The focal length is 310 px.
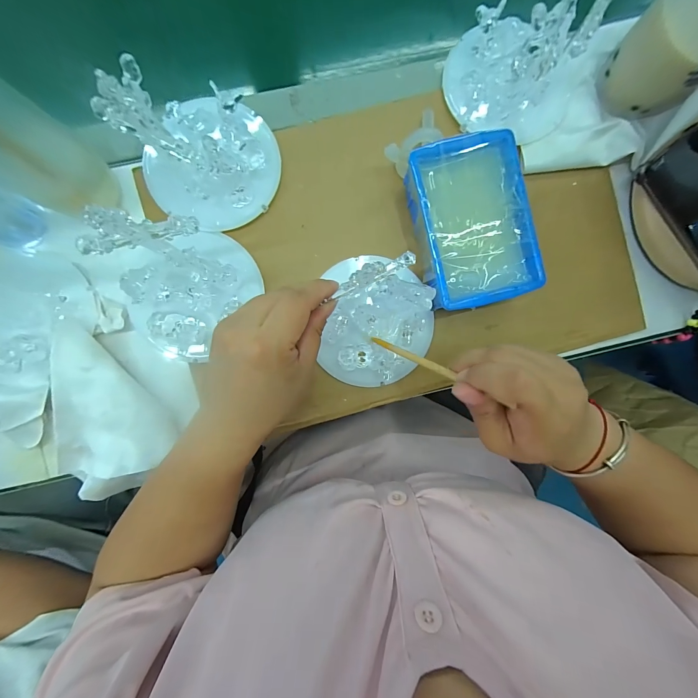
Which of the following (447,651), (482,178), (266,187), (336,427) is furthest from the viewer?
(336,427)

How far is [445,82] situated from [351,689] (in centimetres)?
48.0

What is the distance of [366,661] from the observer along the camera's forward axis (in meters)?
0.16

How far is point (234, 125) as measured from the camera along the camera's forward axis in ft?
0.96

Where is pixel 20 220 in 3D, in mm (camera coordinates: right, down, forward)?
(-295, -115, 276)

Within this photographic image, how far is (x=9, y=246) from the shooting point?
268 mm

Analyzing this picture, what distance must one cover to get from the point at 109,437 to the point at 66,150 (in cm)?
25.0

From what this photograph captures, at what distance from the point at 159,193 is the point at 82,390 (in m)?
0.20

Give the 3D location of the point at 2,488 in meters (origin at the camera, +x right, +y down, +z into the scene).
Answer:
(-0.355, 0.143, 0.314)

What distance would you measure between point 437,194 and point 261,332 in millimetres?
199

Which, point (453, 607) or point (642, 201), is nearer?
point (453, 607)

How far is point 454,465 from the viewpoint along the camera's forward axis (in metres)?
0.35

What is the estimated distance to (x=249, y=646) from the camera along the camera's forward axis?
0.17 meters

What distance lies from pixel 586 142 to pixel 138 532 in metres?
0.55

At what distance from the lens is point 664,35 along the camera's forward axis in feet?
0.84

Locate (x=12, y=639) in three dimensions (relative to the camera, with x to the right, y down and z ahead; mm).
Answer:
(-288, 248, 262)

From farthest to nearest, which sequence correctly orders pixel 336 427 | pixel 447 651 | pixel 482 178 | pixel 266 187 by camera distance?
pixel 336 427 → pixel 266 187 → pixel 482 178 → pixel 447 651

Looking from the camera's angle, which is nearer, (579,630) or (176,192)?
(579,630)

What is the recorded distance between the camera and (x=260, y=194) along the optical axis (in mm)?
303

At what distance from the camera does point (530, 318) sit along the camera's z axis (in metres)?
0.33

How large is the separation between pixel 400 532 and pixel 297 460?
0.677 feet

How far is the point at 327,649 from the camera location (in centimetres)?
16.0

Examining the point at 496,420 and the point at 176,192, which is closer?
the point at 496,420
